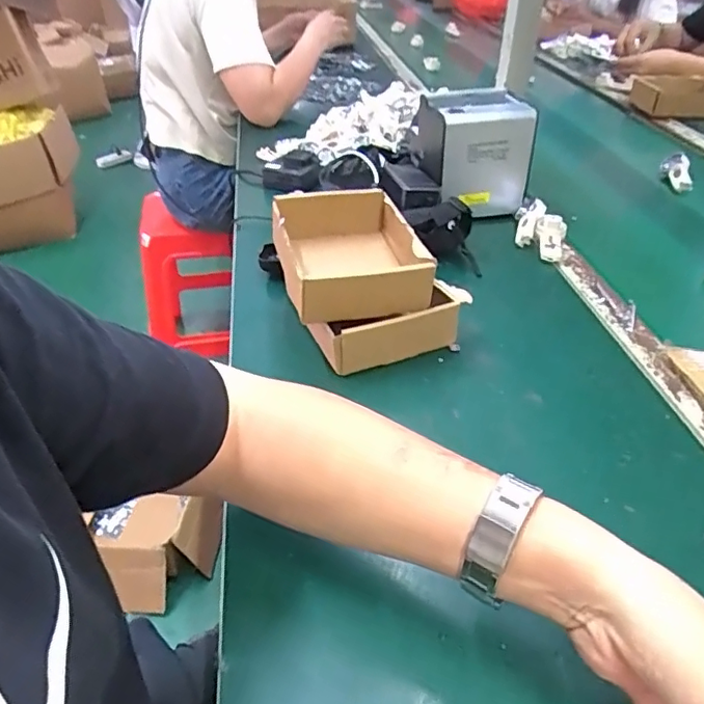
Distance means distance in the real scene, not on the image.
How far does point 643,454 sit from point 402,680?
0.899 feet

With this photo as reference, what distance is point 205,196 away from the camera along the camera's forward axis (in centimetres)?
131.1

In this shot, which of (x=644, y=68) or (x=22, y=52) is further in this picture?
(x=22, y=52)

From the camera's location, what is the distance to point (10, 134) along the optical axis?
2.05 m

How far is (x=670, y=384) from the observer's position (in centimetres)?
55.8

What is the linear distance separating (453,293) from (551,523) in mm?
325

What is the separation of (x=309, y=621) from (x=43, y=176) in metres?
2.23

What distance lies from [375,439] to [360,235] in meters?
0.38

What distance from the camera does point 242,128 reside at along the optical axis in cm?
118.4

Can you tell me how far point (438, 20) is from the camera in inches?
80.30

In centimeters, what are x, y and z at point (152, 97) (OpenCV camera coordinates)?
(-42.6, -54.3, 124.4)

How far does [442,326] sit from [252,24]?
2.797 ft

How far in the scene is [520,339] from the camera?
64.8cm

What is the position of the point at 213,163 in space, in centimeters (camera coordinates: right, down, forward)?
(-30.2, -41.0, 127.2)

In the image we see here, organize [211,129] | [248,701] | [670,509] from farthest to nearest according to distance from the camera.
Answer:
[211,129]
[670,509]
[248,701]

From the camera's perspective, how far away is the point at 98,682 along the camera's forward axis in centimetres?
26.7

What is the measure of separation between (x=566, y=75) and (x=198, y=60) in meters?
0.97

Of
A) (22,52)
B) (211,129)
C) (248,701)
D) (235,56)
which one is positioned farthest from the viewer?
(22,52)

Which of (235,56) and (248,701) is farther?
(235,56)

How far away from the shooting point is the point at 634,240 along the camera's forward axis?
0.87 metres

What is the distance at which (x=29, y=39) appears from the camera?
6.691ft

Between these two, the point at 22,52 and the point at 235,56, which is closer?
the point at 235,56

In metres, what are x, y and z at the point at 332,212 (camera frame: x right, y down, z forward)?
(-0.022, -0.163, 0.683)
